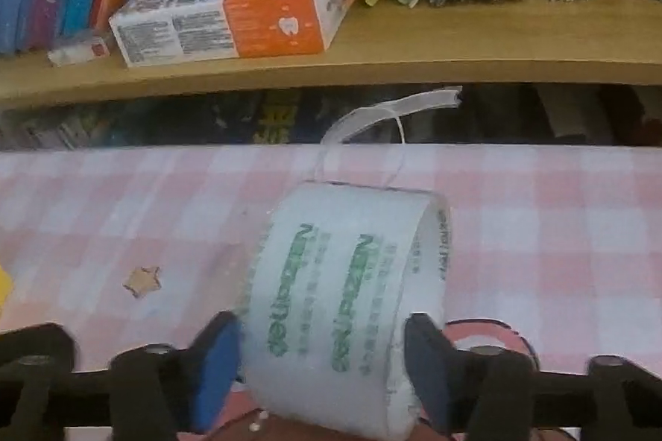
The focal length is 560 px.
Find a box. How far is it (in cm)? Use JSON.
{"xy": [265, 12], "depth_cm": 31.2}
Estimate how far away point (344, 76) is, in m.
0.316
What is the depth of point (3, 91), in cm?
41.4
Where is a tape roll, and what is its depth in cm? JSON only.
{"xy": [347, 261], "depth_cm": 14.8}
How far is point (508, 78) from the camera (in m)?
0.288
